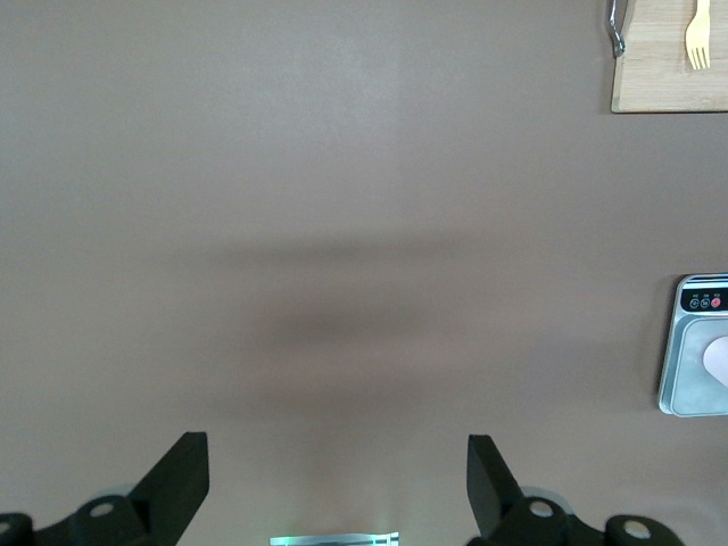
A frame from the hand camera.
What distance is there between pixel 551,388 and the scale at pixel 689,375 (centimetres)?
17.8

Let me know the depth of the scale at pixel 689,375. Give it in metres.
0.580

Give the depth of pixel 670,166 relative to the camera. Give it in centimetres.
53.6

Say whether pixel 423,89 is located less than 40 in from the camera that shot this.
Yes.

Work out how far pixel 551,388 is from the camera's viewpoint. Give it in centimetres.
60.8

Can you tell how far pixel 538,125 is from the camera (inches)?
20.3

